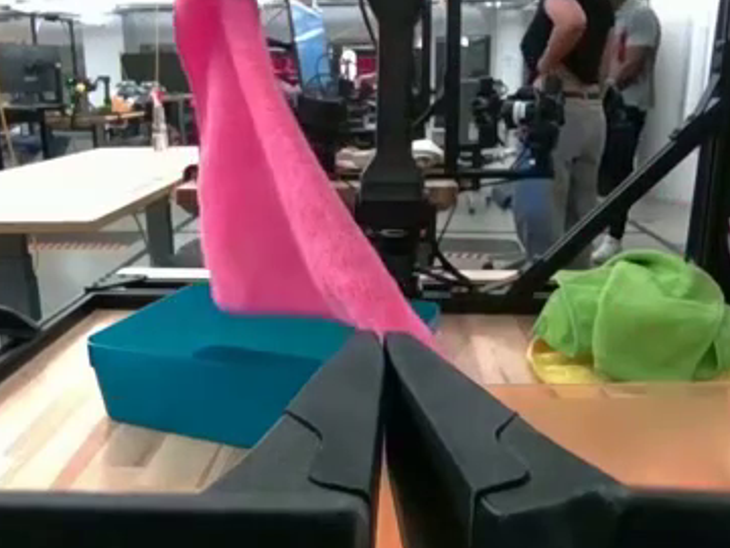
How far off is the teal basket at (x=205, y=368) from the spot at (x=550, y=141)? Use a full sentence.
The estimated distance from the teal basket at (x=205, y=368) to the spot at (x=550, y=141) is 1.645 metres.
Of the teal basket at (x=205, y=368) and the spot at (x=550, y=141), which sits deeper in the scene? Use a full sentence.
Comparing the spot at (x=550, y=141) and the teal basket at (x=205, y=368), the more distant object is the spot at (x=550, y=141).
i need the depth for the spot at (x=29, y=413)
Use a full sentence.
Measured from the camera, the spot at (x=29, y=413) is 0.543 metres away.
